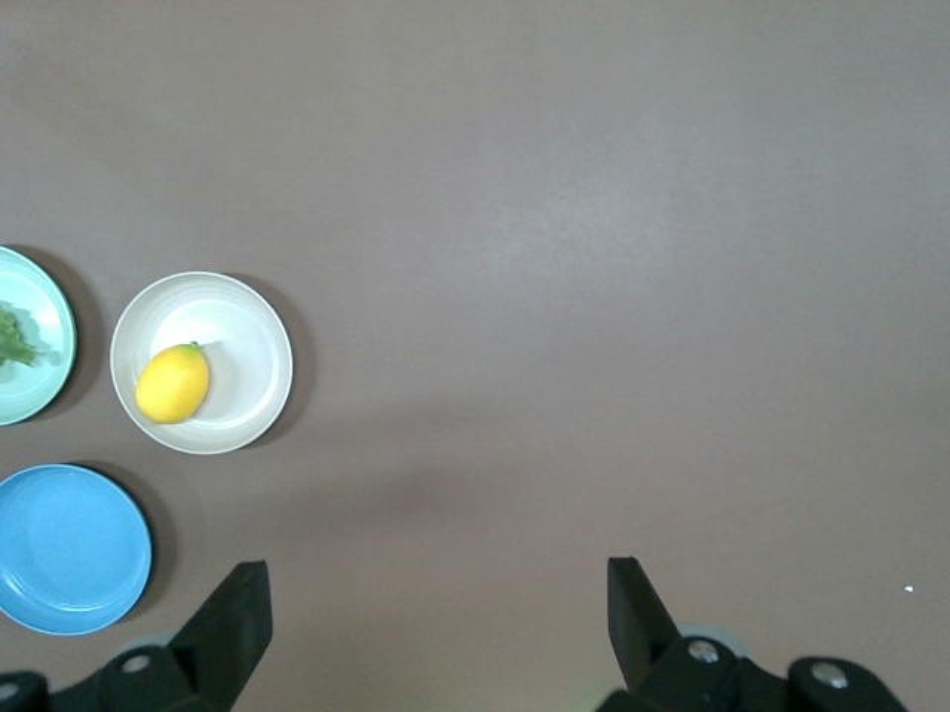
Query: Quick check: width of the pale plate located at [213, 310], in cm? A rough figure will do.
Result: about 20 cm
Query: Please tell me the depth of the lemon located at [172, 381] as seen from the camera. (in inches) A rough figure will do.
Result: about 22 in
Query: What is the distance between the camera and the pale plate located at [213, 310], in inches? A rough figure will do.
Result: about 25 in
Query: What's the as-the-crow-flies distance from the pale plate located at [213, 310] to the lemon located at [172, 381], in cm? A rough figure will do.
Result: about 10 cm
